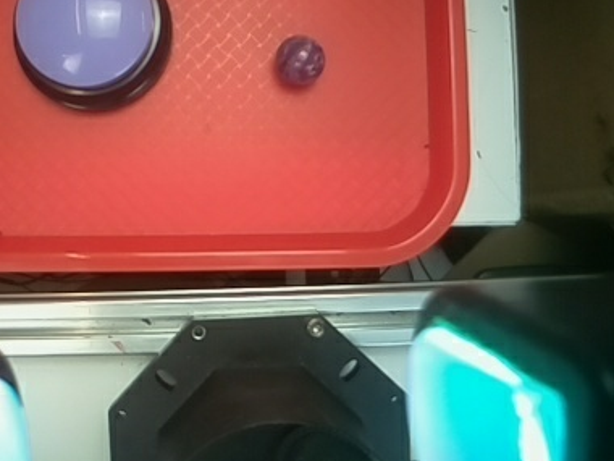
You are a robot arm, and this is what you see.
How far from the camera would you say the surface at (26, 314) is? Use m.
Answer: 0.267 meters
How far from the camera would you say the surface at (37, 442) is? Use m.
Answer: 0.277 meters
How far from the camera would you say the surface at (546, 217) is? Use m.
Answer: 0.352 meters
